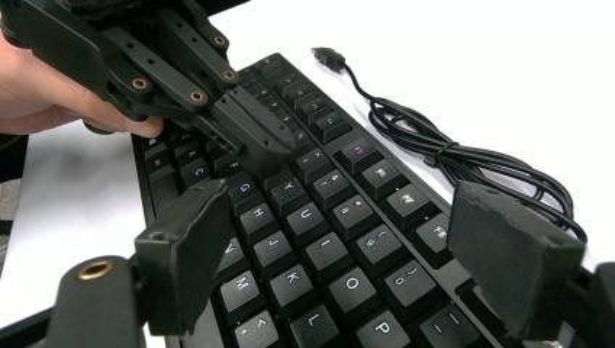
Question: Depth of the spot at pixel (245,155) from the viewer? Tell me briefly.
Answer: Maybe 6.1 in.

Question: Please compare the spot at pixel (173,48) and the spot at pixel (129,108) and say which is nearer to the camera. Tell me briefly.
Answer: The spot at pixel (129,108), it seems.

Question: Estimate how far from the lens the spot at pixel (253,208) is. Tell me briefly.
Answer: Looks like 6.1 in.

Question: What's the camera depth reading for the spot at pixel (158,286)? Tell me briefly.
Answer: Approximately 2.4 in.

